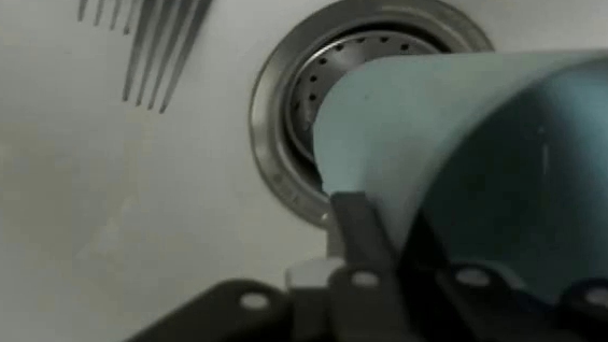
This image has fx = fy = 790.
Q1. How far back from the lens is the spot at x=236, y=275 in centimetres? Number only.
A1. 38

Q2. What's the distance from my viewpoint to the spot at x=12, y=194 in centimetres? Number only.
A2. 33

Q3. Report the depth value at the spot at x=343, y=244. Give it in centimetres. Number only.
A3. 15

Q4. I'm wondering how far the spot at x=110, y=144 is from the spot at x=248, y=258. Give it in centimetres. Number only.
A4. 9

Q5. Camera-to-spot at x=62, y=154 range in centimetres? Number only.
A5. 33

Q6. What's the spatial distance between the spot at x=343, y=244 and the spot at x=62, y=154 in centimetres? Number only.
A6. 21

Q7. please estimate depth for the spot at x=123, y=261
Give it in centimetres. Number only.
A7. 36

Q8. For this image, determine the depth of the spot at x=248, y=258. Give it in centimetres. Number only.
A8. 37

